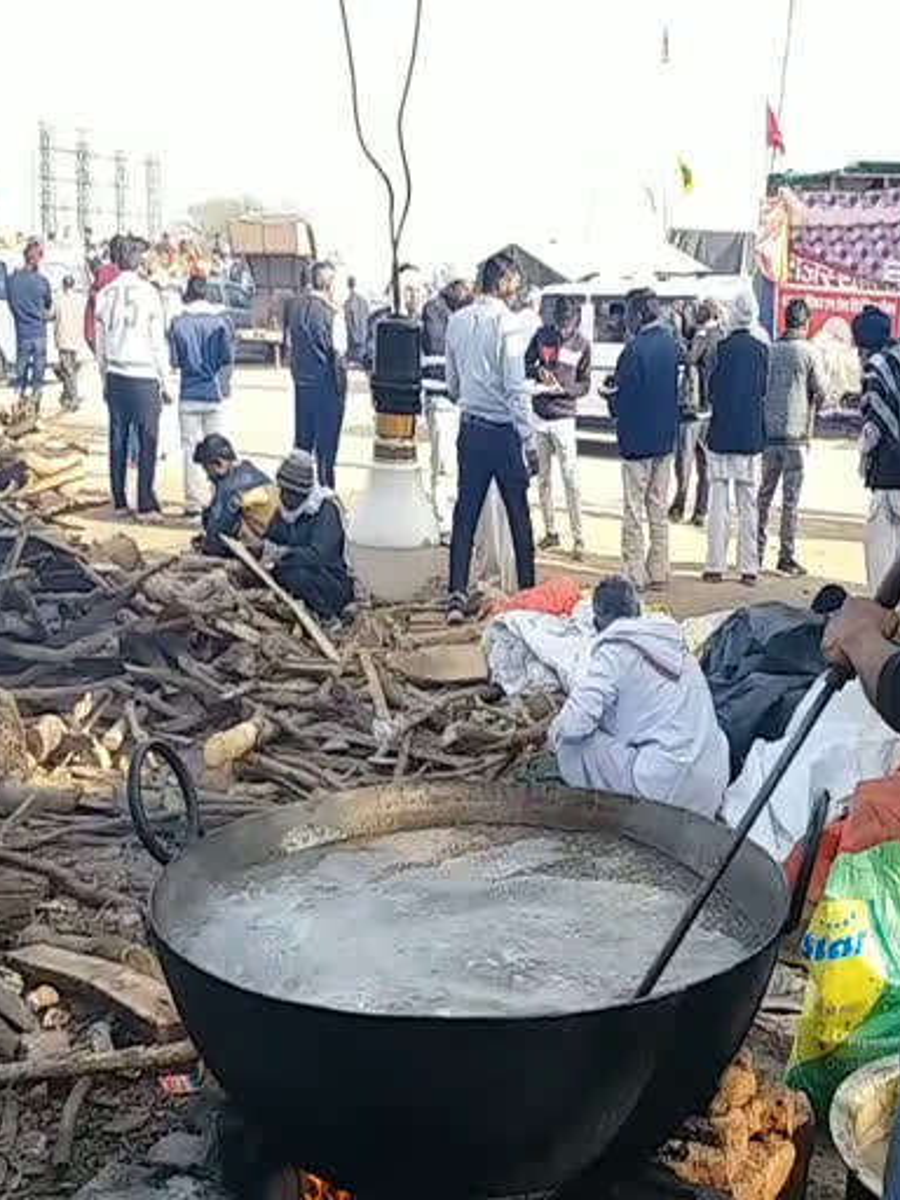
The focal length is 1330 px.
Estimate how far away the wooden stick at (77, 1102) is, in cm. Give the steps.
Edge pixels: (105, 1022), (56, 1170)
True span: about 42.9 cm
Apparent span = sqrt((105 - 56)^2 + (1170 - 1022)^2) = 156 px
Depth = focal length * true span / apparent span = 1330 * 42.9 / 156 = 365.8 cm
